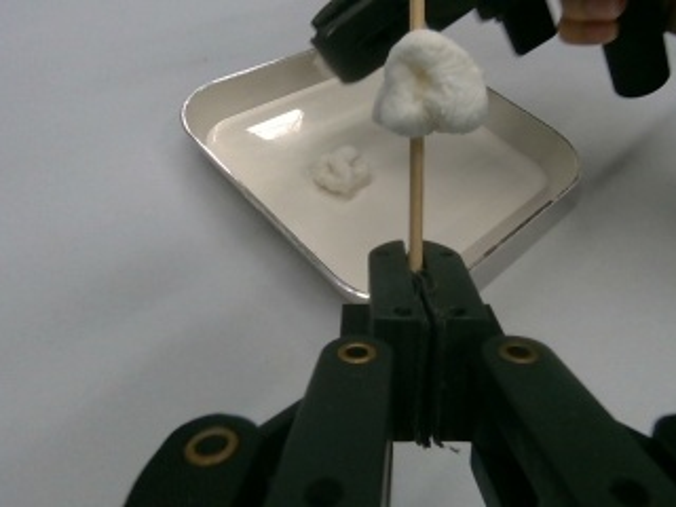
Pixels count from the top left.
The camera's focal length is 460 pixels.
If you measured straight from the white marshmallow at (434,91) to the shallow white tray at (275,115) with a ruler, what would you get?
~16.5 cm

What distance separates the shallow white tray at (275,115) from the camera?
About 23.6 cm.

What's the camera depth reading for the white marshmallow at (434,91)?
The camera is 8.8 cm from the white marshmallow at (434,91).

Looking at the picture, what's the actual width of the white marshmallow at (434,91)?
2.1 cm or so.

